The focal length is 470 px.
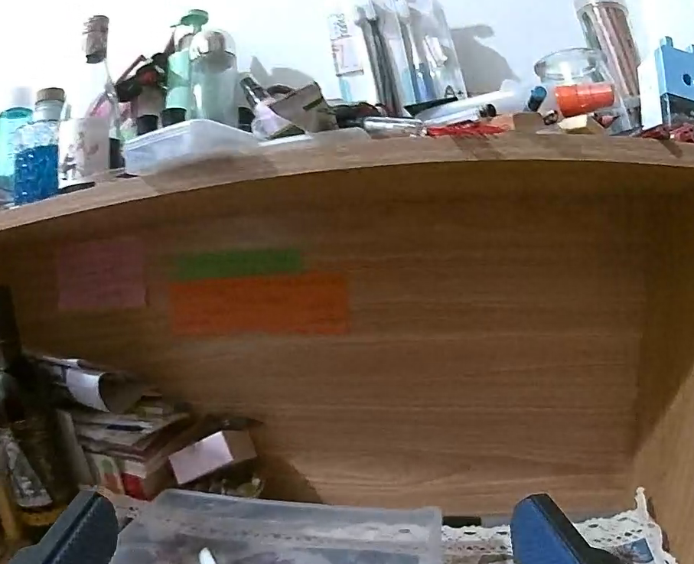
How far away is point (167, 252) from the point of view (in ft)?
1.680

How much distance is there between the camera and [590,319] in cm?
43.7

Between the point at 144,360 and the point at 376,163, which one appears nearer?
the point at 376,163

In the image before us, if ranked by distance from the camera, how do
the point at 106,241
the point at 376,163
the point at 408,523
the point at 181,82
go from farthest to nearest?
the point at 106,241 > the point at 181,82 > the point at 408,523 > the point at 376,163

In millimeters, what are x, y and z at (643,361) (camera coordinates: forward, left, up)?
(423, -313, -68)

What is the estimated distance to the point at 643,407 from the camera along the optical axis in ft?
1.354

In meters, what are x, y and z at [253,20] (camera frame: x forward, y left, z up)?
(0.491, 0.101, 0.314)

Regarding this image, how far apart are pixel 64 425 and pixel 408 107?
1.408ft

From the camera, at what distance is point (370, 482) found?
1.612 feet

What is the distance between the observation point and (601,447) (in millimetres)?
442

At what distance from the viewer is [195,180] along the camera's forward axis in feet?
0.882

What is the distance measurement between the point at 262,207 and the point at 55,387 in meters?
0.278

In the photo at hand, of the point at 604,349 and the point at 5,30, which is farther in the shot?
the point at 5,30

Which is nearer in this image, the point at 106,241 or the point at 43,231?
the point at 43,231

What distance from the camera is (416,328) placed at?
472 millimetres

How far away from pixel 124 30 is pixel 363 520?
2.107 feet

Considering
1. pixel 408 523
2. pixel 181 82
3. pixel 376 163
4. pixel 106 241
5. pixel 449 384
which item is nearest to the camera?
pixel 376 163

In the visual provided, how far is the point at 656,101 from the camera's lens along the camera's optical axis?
286 millimetres

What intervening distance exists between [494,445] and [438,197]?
26.1cm

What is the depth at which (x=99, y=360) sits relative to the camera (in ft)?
1.770

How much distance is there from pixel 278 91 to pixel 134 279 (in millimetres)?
278

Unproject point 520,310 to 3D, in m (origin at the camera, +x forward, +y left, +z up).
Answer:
(0.452, -0.174, -0.023)

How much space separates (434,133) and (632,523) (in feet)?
1.305
